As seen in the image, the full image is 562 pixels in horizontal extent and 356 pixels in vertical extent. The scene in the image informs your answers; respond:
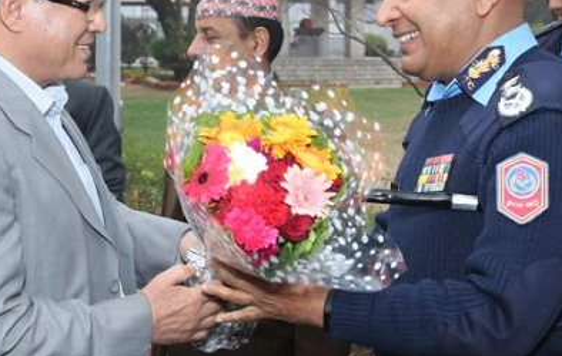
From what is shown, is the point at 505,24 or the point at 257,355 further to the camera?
the point at 257,355

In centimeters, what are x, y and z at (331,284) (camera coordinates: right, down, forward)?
(11, 23, 241)

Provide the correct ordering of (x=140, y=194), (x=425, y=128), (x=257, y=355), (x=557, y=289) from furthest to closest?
(x=140, y=194) > (x=257, y=355) > (x=425, y=128) > (x=557, y=289)

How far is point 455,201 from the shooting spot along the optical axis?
2.37 m

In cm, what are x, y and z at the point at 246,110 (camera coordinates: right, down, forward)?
(-8, -16, 252)

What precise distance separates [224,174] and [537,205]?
64cm

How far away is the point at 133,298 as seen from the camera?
99.7 inches

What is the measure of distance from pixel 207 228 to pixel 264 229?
0.20m

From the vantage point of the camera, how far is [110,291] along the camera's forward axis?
271 cm

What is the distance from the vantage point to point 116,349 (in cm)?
243

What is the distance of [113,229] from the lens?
9.25ft

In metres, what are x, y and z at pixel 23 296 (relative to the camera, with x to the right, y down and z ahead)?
(-0.56, 0.26, 2.35)

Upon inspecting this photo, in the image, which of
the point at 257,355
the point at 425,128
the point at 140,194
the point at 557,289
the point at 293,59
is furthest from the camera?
the point at 293,59

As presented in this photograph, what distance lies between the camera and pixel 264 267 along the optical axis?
2.31 metres

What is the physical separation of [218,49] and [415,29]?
1.35 m

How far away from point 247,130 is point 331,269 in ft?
1.16

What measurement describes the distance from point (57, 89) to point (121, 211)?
22.9 inches

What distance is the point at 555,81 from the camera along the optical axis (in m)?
2.40

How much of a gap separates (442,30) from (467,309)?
2.26 feet

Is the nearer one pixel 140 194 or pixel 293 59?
pixel 140 194

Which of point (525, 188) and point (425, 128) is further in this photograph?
point (425, 128)

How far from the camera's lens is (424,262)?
252cm

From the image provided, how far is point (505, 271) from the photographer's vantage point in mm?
2238
